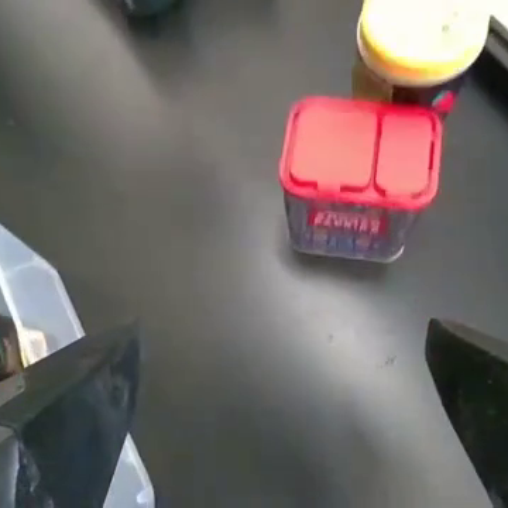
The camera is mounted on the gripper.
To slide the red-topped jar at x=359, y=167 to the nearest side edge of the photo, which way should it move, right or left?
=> Right
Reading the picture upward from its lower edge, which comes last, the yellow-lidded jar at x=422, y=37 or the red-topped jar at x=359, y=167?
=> The yellow-lidded jar
